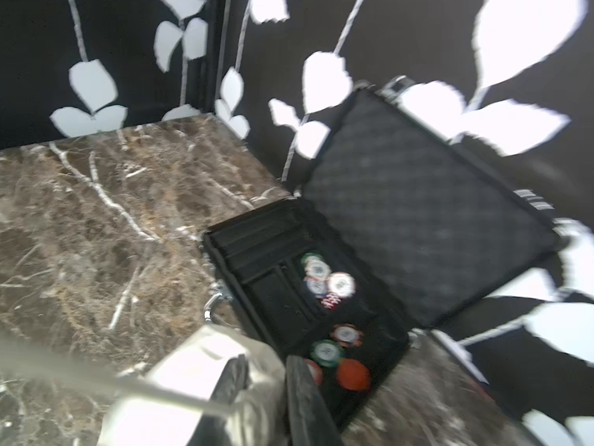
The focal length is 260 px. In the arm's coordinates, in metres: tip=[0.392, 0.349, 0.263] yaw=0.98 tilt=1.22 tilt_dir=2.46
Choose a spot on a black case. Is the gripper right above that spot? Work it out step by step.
Black case: at (412, 220)
Going straight down, the gripper lands at: (206, 439)
Offset right in the image: about 0.240 m
Offset up in the image: about 0.221 m
Image right, in the arm's axes = (cos(yaw), sin(yaw)) = (cos(0.98), sin(0.98)) = (0.557, 0.830)
Image up, in the arm's axes = (-sin(yaw), cos(yaw)) = (-0.830, 0.557)
Move = offset right * image right + offset up * image up = 0.240 * (0.557, 0.830) + 0.221 * (-0.830, 0.557) = (-0.050, 0.322) m
Target = tip + move = (0.392, 0.349) + (-0.050, 0.322) = (0.342, 0.671) m
Length of the move = sqrt((-0.050)^2 + 0.322^2) = 0.326 m
Lined up (within 0.02 m)? 0.326 >= 0.02, so no
